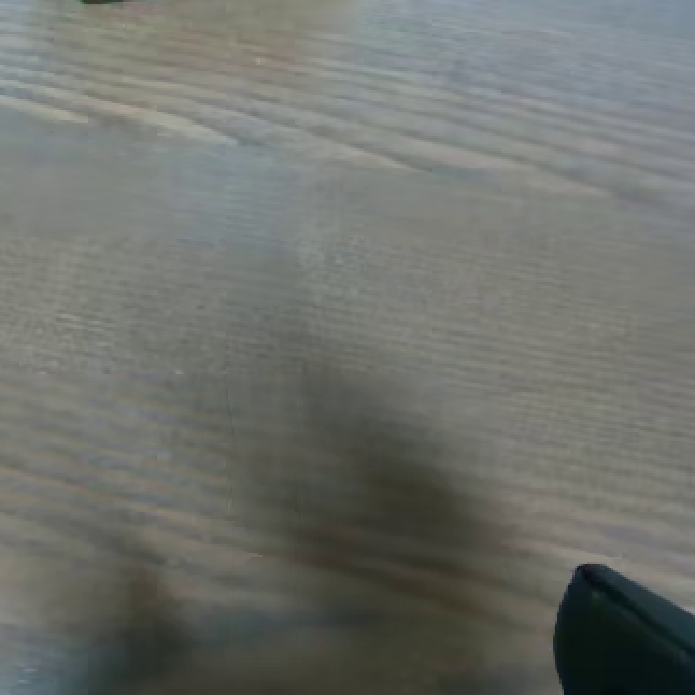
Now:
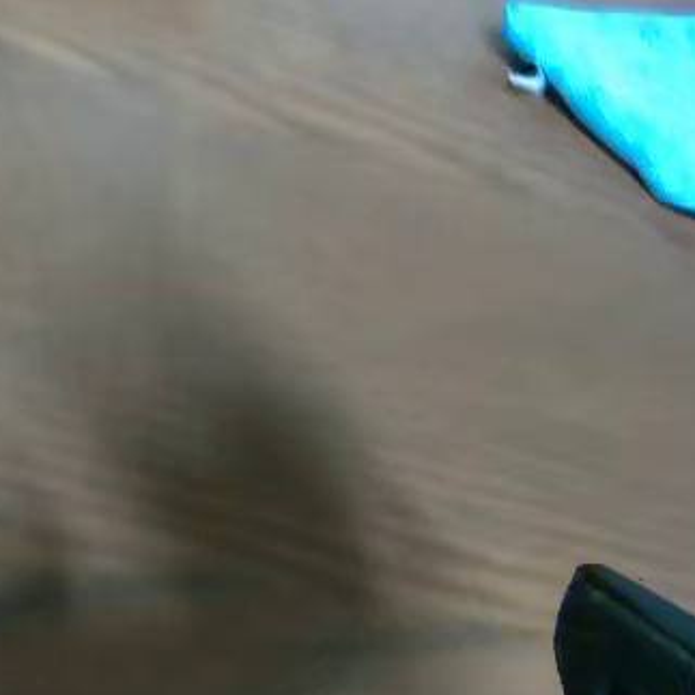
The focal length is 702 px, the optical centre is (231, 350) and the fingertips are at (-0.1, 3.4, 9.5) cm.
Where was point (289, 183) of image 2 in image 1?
[409, 221]
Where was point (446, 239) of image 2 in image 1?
[581, 260]
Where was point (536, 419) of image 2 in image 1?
out of view
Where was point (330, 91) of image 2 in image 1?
[445, 126]
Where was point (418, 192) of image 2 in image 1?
[546, 215]
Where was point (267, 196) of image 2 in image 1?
[388, 236]
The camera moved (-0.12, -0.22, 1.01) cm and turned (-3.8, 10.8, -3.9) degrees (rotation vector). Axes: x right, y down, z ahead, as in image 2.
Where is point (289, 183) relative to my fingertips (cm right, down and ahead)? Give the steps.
In image 1: (409, 221)
Lens distortion: small
Corrected for the turn = (409, 221) rotated by (3.8, -10.8, 3.9) degrees = (284, 185)
Parallax in x = 284 - 289 = -5 px, too small to triangulate
Depth by eye ≈ 27.1 cm
Right of the camera = (x - centre x) · depth / focal length = (289 - 231) · 27.1 / 702 = 2.2 cm
Down from the camera = (y - centre y) · depth / focal length = (183 - 350) · 27.1 / 702 = -6.4 cm
From the fingertips = (right, down, depth) - fingertips = (2.2, -6.4, 27.1) - (-0.1, 3.4, 9.5) = (2.3, -9.8, 17.6) cm
Between the fingers? no
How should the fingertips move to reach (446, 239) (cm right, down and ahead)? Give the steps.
In image 1: (581, 260)
Lens distortion: small
Corrected for the turn = (581, 260) rotated by (3.8, -10.8, 3.9) degrees = (437, 239)
Parallax in x = 437 - 446 = -9 px, too small to triangulate
Depth by eye ≈ 27.8 cm
Right of the camera = (x - centre x) · depth / focal length = (446 - 231) · 27.8 / 702 = 8.5 cm
Down from the camera = (y - centre y) · depth / focal length = (239 - 350) · 27.8 / 702 = -4.4 cm
From the fingertips = (right, down, depth) - fingertips = (8.5, -4.4, 27.8) - (-0.1, 3.4, 9.5) = (8.6, -7.8, 18.3) cm
Between the fingers? no
